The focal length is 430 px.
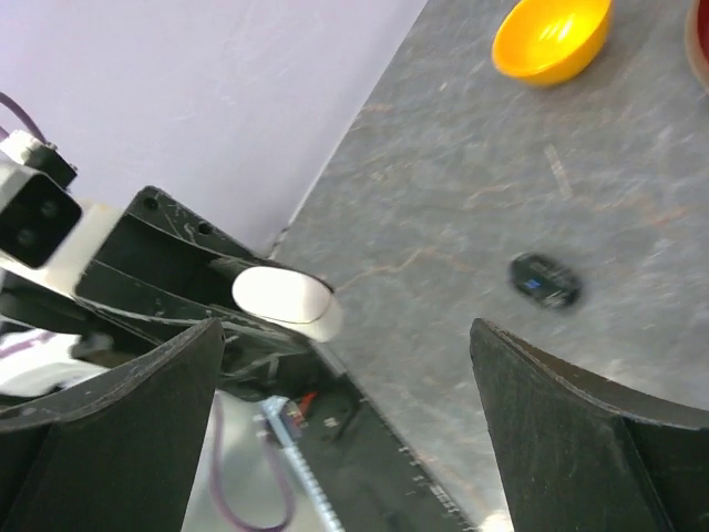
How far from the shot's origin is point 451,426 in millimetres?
411

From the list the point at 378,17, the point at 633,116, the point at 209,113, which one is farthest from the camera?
the point at 378,17

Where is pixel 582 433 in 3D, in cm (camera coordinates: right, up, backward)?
(4.2, -3.0, -7.8)

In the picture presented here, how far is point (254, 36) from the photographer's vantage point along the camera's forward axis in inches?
25.33

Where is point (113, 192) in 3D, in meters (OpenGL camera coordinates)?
(-0.355, 0.111, -0.640)

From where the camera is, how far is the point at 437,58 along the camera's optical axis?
613 millimetres

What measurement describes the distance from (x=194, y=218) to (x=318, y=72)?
562mm

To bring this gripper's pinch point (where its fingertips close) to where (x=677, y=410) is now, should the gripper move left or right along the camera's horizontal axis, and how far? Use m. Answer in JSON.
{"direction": "right", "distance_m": 0.057}

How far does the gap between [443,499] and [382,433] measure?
3.58 inches

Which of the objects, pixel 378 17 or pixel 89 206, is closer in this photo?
pixel 89 206

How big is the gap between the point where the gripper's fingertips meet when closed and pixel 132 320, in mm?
139

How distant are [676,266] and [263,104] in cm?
59.7

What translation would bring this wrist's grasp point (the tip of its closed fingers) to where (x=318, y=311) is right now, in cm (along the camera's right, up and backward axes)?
(-1.4, 0.0, -5.0)

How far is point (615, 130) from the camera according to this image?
0.400 metres

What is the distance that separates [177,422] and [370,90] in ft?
2.237

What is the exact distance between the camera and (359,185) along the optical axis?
63.6cm

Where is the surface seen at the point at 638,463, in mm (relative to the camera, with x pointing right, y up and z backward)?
(42, -29, -63)

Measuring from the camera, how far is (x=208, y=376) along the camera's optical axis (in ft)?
0.433

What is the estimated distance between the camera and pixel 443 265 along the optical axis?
0.483 metres

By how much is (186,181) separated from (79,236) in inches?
18.86

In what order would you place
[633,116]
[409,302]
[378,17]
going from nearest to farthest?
[633,116]
[409,302]
[378,17]

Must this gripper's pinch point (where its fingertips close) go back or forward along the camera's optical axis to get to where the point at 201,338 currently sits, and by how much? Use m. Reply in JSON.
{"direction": "back", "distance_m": 0.024}

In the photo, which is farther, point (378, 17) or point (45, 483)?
point (378, 17)

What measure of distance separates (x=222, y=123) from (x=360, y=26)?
285 millimetres

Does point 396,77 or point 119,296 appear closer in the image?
point 119,296

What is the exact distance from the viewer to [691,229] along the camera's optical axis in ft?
1.090

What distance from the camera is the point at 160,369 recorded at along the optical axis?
0.099m
